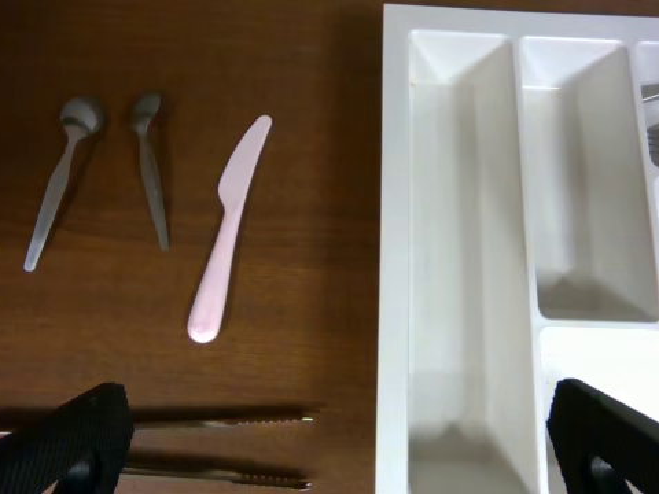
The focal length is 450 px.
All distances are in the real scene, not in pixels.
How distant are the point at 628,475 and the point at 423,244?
252 mm

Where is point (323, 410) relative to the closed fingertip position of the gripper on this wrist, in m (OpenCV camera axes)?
(-0.006, 0.074, 0.198)

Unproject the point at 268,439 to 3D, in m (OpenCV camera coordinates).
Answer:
(-0.039, 0.125, 0.289)

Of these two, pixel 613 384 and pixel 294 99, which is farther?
pixel 294 99

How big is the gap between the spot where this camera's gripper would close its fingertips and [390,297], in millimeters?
170

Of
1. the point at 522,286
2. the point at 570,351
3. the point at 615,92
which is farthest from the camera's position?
the point at 615,92

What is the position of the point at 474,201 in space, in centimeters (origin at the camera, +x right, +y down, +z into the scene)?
(10.7, -3.4, 32.6)

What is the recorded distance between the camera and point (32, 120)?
0.345m

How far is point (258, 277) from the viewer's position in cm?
31.4

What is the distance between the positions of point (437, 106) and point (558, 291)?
0.540ft

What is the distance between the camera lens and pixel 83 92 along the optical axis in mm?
351

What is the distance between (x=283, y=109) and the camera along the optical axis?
34.6 centimetres

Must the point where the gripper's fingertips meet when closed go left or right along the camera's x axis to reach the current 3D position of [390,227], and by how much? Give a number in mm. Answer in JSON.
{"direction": "right", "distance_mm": 36}

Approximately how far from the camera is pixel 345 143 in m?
0.339

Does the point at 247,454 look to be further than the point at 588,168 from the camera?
No

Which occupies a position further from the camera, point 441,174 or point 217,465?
point 441,174

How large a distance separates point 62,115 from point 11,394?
200 millimetres

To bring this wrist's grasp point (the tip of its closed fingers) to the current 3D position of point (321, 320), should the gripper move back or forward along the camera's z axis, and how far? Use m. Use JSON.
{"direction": "forward", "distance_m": 0.212}

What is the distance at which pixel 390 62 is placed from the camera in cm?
30.0

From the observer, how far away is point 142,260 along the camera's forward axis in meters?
0.318

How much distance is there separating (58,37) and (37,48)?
0.059 feet

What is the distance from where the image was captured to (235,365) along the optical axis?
0.985 feet

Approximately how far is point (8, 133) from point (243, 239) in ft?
0.657

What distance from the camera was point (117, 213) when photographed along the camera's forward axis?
1.071ft

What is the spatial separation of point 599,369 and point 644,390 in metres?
0.034

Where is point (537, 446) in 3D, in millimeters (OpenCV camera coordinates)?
(115, 110, 240)

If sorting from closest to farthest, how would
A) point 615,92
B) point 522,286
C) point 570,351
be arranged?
point 522,286 → point 570,351 → point 615,92
